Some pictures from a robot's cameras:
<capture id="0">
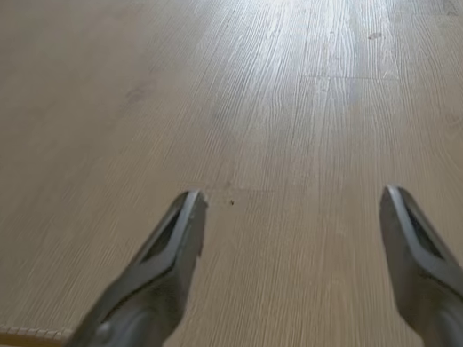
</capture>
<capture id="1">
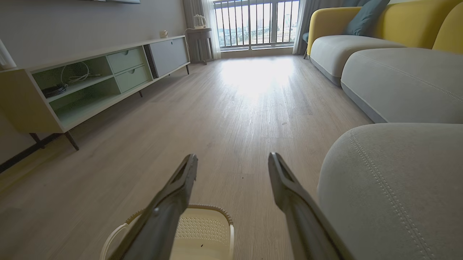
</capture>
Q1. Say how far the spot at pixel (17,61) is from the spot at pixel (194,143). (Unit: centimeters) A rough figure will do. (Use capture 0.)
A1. Roughly 47 cm in a straight line.

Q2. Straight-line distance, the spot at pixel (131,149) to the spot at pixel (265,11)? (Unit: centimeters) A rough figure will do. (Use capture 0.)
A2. ~51 cm

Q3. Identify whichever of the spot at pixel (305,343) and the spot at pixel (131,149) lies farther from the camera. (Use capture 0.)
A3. The spot at pixel (131,149) sits farther back.

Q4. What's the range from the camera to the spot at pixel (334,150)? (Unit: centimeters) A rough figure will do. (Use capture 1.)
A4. The depth is 45 cm.

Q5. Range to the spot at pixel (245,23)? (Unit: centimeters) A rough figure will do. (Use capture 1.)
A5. The spot at pixel (245,23) sits about 318 cm away.

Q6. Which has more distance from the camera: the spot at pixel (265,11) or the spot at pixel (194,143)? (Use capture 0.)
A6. Probably the spot at pixel (265,11).

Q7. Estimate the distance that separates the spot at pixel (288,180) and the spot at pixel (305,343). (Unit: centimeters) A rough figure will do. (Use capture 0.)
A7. Approximately 22 cm.

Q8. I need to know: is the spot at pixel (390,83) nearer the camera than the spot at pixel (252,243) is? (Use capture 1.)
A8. No

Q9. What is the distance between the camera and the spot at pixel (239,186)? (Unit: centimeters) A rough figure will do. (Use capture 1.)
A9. 74 cm from the camera.

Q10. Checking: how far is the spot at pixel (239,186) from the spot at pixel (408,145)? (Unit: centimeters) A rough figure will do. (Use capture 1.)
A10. 55 cm or so.

